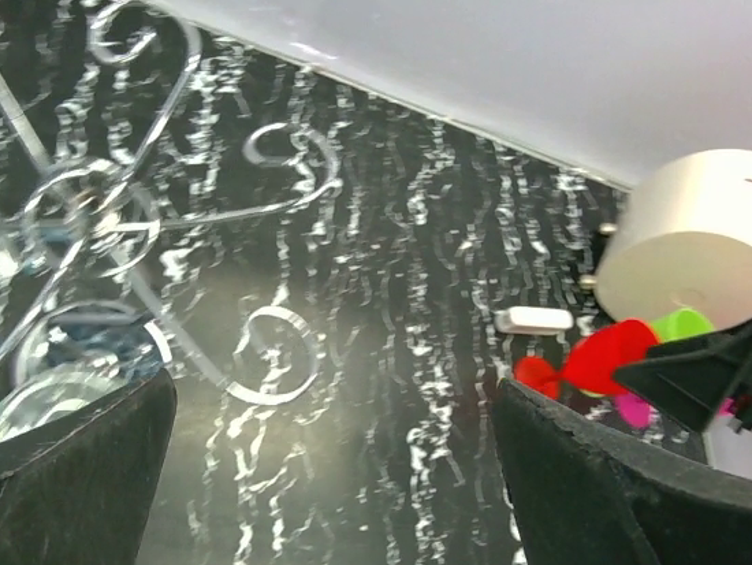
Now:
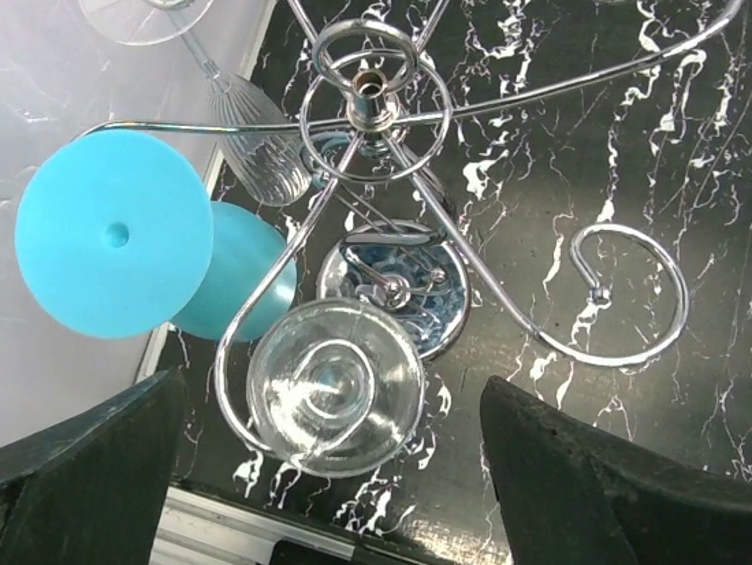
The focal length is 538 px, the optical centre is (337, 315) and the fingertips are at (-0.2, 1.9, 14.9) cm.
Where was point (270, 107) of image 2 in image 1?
out of view
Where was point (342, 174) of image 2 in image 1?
[63, 269]
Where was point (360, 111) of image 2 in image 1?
[79, 221]
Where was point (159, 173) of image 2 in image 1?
out of view
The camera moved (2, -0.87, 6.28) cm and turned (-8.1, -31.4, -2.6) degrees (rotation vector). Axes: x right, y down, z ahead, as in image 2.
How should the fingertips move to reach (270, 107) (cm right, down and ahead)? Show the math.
In image 1: out of view, so can't triangulate
Estimated depth ≈ 32.3 cm
Right of the camera = (x - centre x) × depth / focal length = (270 - 337) × 32.3 / 538 = -4.0 cm
Down from the camera = (y - centre y) × depth / focal length = (107 - 315) × 32.3 / 538 = -12.5 cm
From the fingertips = (right, down, depth) - fingertips = (-4.0, -12.5, 32.3) - (-0.2, 1.9, 14.9) = (-3.8, -14.4, 17.4) cm
Is that point where the fingertips would close? no
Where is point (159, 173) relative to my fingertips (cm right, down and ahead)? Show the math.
In image 1: out of view, so can't triangulate
Estimated depth ≈ 19.2 cm
Right of the camera = (x - centre x) × depth / focal length = (159 - 337) × 19.2 / 538 = -6.4 cm
Down from the camera = (y - centre y) × depth / focal length = (173 - 315) × 19.2 / 538 = -5.1 cm
From the fingertips = (right, down, depth) - fingertips = (-6.4, -5.1, 19.2) - (-0.2, 1.9, 14.9) = (-6.2, -7.0, 4.3) cm
Is that point where the fingertips would close? no
